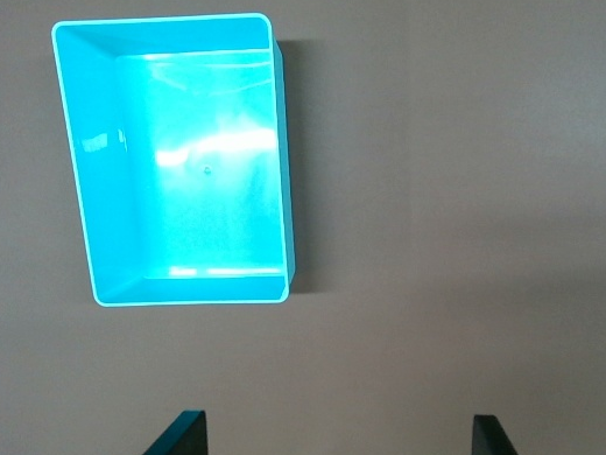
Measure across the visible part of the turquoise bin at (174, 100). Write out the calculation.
Physical size ≈ 32.4 cm
Edges: (165, 17), (182, 303)
Apparent size = √((182 - 165)² + (303 - 17)²) = 287 px
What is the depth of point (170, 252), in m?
0.640
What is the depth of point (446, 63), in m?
0.580
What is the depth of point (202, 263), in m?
0.643
